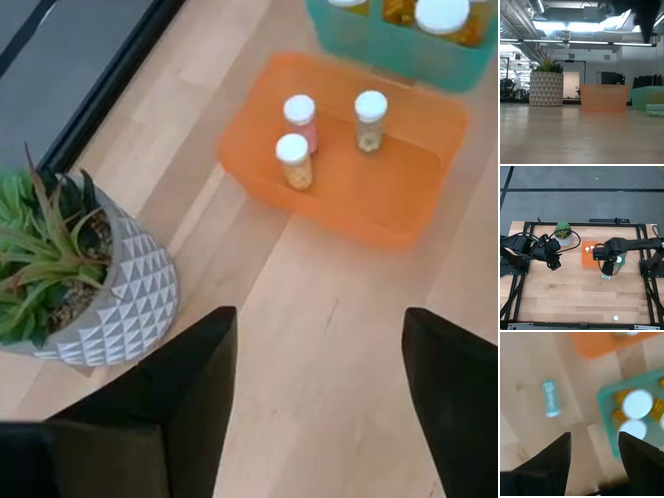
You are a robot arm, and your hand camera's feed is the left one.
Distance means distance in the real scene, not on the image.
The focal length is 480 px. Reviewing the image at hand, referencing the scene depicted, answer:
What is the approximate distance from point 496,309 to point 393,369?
10.0 cm

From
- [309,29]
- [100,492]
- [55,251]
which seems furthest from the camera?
[309,29]

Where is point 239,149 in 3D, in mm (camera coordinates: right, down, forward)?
(-8, -90, 435)

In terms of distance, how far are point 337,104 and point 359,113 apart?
0.060 metres

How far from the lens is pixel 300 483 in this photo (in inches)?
14.64

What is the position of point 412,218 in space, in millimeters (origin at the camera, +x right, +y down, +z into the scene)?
(148, -27, 425)

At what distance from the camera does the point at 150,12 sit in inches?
21.84

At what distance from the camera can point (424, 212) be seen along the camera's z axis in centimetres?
42.2

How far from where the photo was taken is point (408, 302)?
1.318 ft

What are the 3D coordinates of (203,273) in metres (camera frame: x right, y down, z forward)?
(-0.041, 0.023, 0.449)

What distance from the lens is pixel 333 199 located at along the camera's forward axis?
447mm

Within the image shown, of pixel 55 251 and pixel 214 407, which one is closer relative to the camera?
pixel 214 407

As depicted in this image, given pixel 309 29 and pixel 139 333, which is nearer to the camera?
pixel 139 333

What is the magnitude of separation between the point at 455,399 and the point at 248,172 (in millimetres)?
355

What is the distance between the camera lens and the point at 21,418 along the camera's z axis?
438 mm

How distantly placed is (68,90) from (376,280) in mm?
1594

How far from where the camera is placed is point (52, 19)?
1.842 meters

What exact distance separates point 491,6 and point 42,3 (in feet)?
6.317

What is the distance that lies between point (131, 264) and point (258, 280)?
129 millimetres

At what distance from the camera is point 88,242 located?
330 mm

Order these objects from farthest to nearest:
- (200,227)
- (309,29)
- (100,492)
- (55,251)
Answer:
(309,29) → (200,227) → (55,251) → (100,492)

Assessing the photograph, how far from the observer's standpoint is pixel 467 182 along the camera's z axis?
0.426 m

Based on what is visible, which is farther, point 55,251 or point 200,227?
point 200,227
